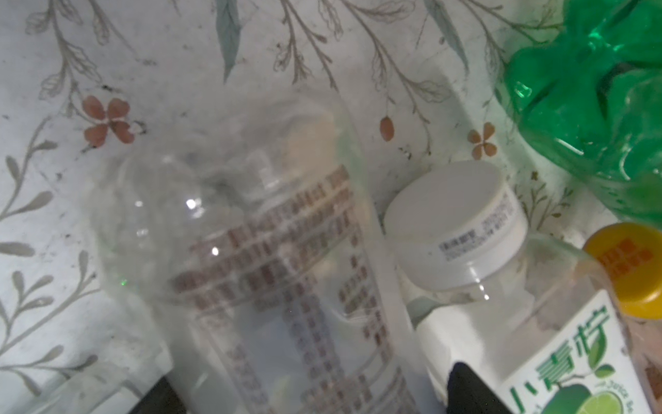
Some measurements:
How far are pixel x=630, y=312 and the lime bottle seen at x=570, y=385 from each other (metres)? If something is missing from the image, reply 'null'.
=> Somewhere around 0.032 m.
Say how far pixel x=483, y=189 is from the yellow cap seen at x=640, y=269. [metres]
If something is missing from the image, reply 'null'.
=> About 0.069 m.
